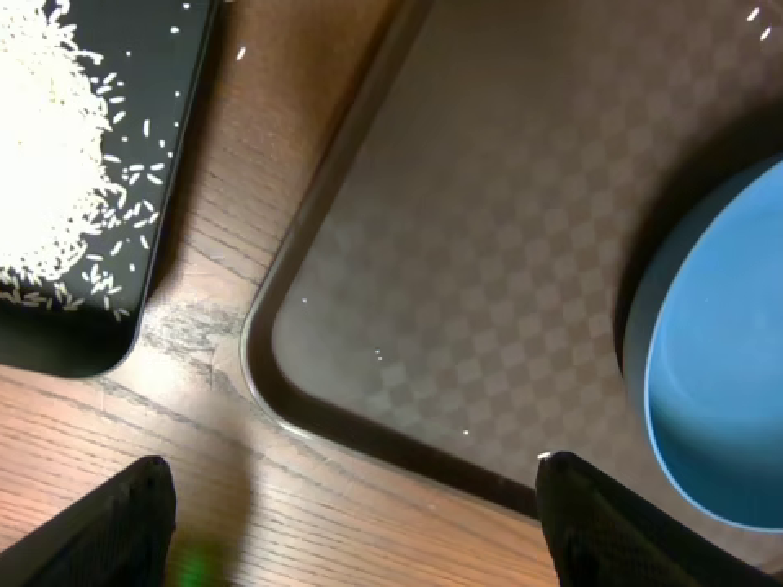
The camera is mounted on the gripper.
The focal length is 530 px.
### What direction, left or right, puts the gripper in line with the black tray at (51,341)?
Easy: left.

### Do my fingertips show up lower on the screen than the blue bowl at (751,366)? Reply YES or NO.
YES.

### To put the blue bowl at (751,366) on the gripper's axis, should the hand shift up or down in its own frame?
Shift down.

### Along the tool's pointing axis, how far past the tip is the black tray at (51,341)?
Estimated 12.8 centimetres.

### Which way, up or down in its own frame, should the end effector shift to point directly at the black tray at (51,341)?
Go down.

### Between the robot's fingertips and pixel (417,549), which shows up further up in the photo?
The robot's fingertips are further up in the photo.

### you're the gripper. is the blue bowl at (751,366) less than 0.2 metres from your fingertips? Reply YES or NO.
NO.

